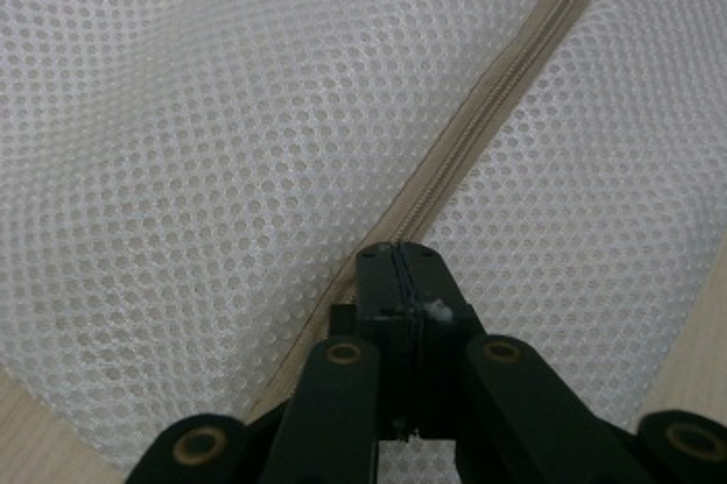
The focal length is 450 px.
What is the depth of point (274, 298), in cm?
9.8
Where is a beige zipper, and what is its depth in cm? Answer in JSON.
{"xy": [500, 87], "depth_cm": 13.5}
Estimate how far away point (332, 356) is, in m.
0.070
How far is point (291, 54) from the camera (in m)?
0.129
